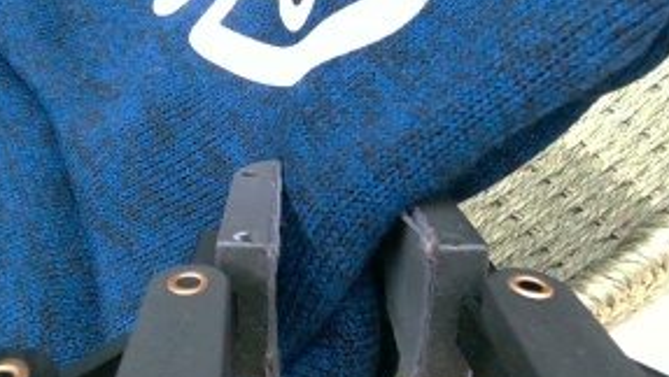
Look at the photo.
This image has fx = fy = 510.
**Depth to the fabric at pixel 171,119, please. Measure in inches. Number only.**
4.8

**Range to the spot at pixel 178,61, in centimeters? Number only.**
13.3

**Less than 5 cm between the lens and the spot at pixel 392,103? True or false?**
False.

